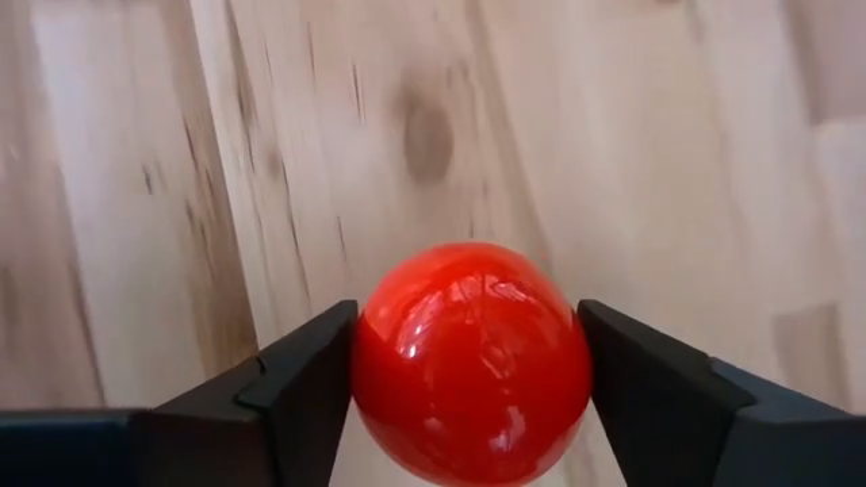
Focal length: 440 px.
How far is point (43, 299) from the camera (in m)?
0.124
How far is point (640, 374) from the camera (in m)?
0.079
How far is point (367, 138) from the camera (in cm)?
14.3
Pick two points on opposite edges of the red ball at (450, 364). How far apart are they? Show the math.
Actual size ~ 4.9 cm
Endpoints: (353, 364), (590, 364)
Size in the image = 590 - 353 = 237 px
